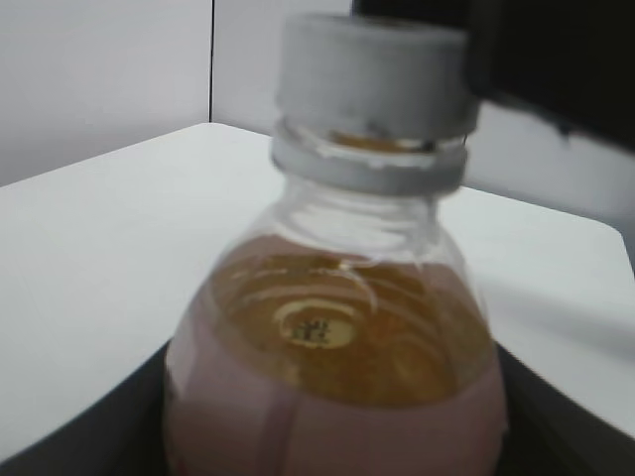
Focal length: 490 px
Give the depth of the surface at (x=2, y=21) relative to the camera. In centimeters, please. Answer: 48.1 cm
Work out how far the surface at (x=581, y=234) is from the camera's viewpoint. In centimeters, please. Answer: 53.5 cm
depth of the surface at (x=116, y=372)
In centimeters, please. Answer: 27.4 cm
From where this photo was taken, how far away is the surface at (x=615, y=401), in centimeters? Answer: 30.4 cm
Is the surface at (x=573, y=443) more than 4 cm from where the picture was taken? True or false? Answer: true
Give me the depth of the surface at (x=598, y=261). In centimeters, please. Answer: 48.2 cm
